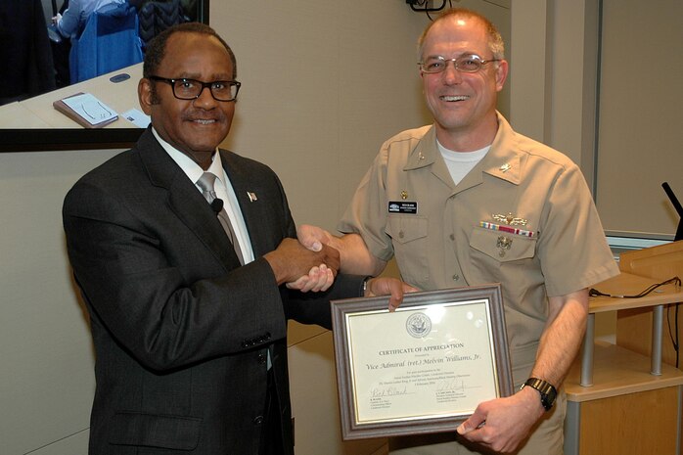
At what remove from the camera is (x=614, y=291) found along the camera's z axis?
348 cm

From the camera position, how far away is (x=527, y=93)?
546 cm

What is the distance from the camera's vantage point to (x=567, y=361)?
2002 millimetres

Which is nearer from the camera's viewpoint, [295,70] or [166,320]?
[166,320]

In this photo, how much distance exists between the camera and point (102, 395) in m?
1.76

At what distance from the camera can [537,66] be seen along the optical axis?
5402 mm

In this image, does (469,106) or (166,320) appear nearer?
(166,320)

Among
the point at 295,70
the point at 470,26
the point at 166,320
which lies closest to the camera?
the point at 166,320

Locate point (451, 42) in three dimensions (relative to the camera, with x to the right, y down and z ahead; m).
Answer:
(0.31, -0.53, 2.06)

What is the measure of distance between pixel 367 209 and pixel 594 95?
13.2 feet

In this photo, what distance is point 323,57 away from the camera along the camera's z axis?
345 cm

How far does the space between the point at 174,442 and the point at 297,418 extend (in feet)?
5.82

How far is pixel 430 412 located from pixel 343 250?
2.03ft

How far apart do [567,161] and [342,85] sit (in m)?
1.73

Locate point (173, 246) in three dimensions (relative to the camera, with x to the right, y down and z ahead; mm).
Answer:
(-405, 45, 1742)

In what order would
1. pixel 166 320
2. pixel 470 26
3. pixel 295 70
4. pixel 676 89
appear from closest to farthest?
pixel 166 320, pixel 470 26, pixel 295 70, pixel 676 89

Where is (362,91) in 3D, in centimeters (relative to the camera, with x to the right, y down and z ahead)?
(11, -71, 379)

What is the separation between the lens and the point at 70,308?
2248 millimetres

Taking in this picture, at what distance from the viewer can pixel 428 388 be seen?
1.92m

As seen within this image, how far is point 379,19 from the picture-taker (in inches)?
154

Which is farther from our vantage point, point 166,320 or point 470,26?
point 470,26

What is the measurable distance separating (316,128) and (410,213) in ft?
4.44

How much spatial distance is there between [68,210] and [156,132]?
329 mm
